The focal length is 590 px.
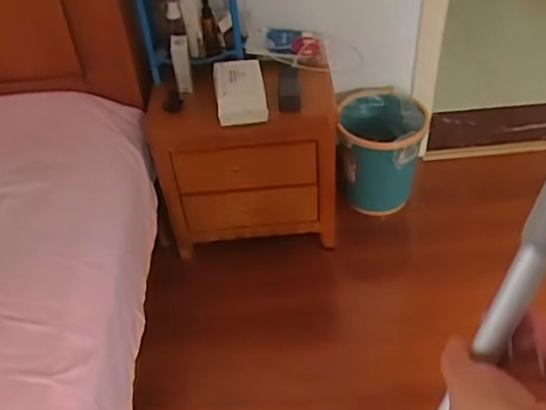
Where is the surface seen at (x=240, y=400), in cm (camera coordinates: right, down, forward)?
(-8.4, 50.4, 152.2)

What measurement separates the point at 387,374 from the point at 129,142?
3.128ft

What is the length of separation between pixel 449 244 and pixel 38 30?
1451mm

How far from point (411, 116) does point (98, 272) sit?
1.196m

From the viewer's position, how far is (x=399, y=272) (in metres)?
1.986

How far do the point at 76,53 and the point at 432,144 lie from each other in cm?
145.5

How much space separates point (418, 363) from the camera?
1.604 m

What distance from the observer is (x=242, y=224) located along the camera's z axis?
188.2cm

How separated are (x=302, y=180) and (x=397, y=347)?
21.68 inches

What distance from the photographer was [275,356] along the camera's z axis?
160.6cm

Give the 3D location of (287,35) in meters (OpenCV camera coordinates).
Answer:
(0.049, -0.548, 1.933)

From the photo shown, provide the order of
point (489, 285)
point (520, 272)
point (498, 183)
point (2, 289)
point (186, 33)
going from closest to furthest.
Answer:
point (520, 272) < point (2, 289) < point (186, 33) < point (489, 285) < point (498, 183)

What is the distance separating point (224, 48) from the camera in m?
1.783

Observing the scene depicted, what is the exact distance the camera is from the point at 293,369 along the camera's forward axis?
1580 mm

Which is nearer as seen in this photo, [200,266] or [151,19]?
[151,19]

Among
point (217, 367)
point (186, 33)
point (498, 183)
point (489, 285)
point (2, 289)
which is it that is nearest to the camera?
point (2, 289)

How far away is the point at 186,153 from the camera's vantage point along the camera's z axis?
1.628 meters

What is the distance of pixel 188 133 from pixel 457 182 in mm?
1165

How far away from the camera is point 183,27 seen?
1.738 metres

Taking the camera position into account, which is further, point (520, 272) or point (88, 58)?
point (88, 58)

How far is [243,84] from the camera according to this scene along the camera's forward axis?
1.615 m

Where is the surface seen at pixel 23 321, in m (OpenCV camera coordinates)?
(-0.475, 0.222, 1.124)

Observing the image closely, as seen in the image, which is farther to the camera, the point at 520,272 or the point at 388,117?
the point at 388,117
